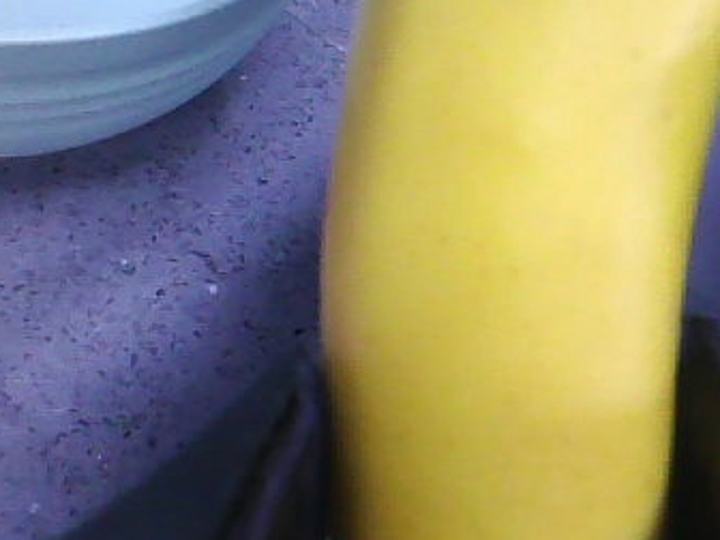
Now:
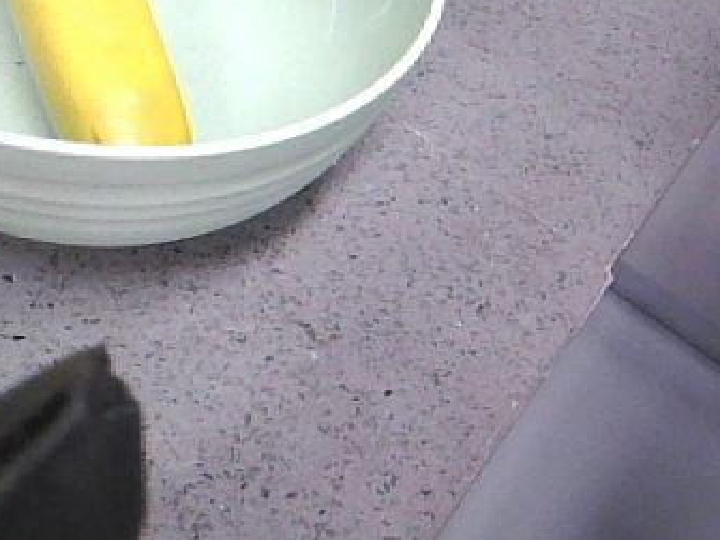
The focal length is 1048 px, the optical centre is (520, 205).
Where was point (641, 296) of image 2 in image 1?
hidden
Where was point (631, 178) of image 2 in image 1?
hidden
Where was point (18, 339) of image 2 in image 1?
out of view
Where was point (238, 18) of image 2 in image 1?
out of view
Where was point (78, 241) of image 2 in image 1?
out of view
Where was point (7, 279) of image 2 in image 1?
out of view
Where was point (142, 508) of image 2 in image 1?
on the gripper
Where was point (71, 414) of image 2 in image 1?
on the gripper
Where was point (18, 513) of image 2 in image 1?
on the gripper
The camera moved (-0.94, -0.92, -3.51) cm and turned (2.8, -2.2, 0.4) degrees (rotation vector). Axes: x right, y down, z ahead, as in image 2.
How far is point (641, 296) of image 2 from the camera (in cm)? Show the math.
Match in image 1: hidden, so can't triangulate
Depth ≈ 130.4 cm
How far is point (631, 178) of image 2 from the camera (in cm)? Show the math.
Match in image 1: hidden, so can't triangulate
Depth ≈ 43.4 cm
